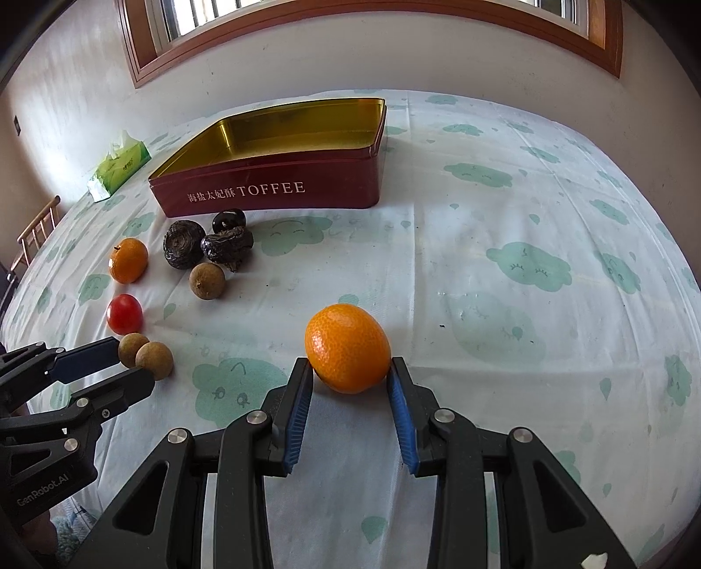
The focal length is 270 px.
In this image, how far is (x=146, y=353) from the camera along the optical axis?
0.120 m

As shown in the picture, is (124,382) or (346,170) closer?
(124,382)

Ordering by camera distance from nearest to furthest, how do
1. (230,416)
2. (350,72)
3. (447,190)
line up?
(230,416)
(447,190)
(350,72)

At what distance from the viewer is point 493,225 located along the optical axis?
18.3 centimetres

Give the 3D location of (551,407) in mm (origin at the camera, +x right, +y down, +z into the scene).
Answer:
(106, 58, 104)

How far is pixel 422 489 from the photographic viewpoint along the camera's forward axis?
0.093 metres

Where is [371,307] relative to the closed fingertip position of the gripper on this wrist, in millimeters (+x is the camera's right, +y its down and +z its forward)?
(11, -31, 21)

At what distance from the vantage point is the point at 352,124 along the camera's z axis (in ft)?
0.960

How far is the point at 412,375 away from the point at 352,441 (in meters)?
0.043

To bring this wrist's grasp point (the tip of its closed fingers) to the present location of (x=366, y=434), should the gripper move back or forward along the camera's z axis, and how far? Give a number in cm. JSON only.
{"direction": "back", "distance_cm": 1.9}

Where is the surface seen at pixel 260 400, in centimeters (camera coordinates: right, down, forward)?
(-4.5, 5.2, 12.4)

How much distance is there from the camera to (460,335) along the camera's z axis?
0.135 m

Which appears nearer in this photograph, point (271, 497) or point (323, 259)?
point (271, 497)

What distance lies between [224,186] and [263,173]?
1.66 inches

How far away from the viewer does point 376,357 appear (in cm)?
10.5

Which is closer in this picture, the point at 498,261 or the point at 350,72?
the point at 498,261

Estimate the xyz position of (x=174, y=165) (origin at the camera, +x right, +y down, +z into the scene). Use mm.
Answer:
(-203, -153, 236)

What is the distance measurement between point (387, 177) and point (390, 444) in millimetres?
214

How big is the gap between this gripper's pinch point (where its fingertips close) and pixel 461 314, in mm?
68

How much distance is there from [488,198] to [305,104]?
250 millimetres

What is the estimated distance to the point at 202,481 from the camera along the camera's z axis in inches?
2.42

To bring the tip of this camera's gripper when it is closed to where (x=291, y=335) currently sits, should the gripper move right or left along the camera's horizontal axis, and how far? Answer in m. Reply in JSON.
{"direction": "left", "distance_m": 0.033}

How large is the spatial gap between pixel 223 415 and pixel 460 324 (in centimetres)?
13.6

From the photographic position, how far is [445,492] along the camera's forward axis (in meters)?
0.049

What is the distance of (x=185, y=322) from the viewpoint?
155 mm

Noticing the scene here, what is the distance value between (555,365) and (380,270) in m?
0.122

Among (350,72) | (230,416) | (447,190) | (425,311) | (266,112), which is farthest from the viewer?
(350,72)
